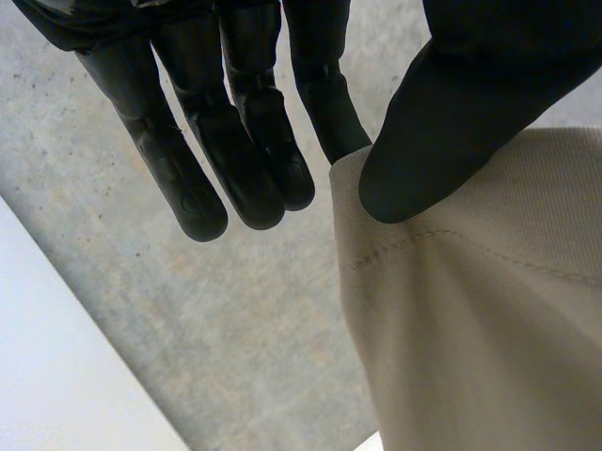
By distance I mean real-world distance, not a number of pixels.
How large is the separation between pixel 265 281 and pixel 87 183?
0.349m

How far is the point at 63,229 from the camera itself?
62.5cm

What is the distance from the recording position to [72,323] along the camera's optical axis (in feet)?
1.907

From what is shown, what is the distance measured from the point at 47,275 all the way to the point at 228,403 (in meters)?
0.363

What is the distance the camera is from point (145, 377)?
610mm

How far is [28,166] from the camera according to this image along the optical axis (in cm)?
63.2

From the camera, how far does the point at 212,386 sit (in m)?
0.604

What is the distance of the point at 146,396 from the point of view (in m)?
0.593

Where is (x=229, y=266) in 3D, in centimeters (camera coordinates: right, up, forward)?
(-11.9, -6.3, 61.2)

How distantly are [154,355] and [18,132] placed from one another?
17.84 inches

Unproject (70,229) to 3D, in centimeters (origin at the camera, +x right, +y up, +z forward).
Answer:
(-39.5, -0.2, 62.5)

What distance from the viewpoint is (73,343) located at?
564 millimetres

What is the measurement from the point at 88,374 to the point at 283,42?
61.5 centimetres

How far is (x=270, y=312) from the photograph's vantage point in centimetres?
60.6

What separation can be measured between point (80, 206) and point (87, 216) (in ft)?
0.071

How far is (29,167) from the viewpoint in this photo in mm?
632

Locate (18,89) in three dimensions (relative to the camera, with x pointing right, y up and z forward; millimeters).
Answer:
(-495, 243, 640)

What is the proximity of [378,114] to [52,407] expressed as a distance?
2.116 feet
